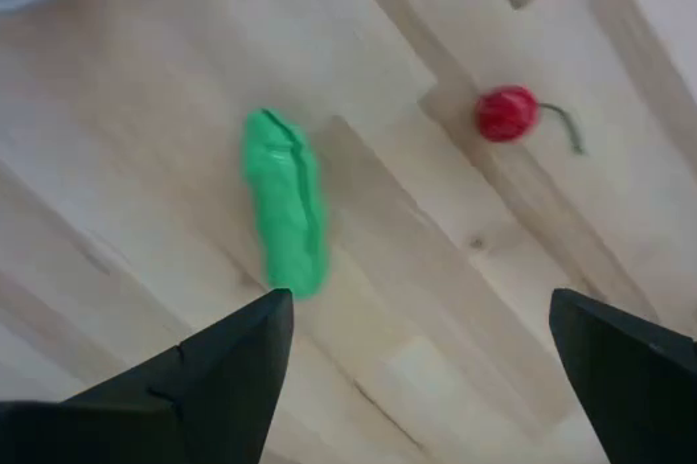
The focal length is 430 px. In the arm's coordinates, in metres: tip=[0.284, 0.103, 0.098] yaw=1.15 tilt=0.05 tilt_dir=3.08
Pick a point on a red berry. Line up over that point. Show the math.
Red berry: at (504, 115)
Going straight down, the gripper lands at: (419, 199)
Offset right in the image: about 0.036 m
Offset up in the image: about 0.042 m
Image right, in the arm's axes = (cos(yaw), sin(yaw)) = (cos(1.15), sin(1.15)) = (0.408, 0.913)
Image up, in the arm's axes = (-sin(yaw), cos(yaw)) = (-0.913, 0.408)
Move = offset right * image right + offset up * image up = 0.036 * (0.408, 0.913) + 0.042 * (-0.913, 0.408) = (-0.024, 0.050) m
Goal = tip + move = (0.284, 0.103) + (-0.024, 0.050) = (0.260, 0.153) m
Length of the move = sqrt((-0.024)^2 + 0.050^2) = 0.055 m
Lined up already (within 0.02 m)? 0.055 >= 0.02, so no
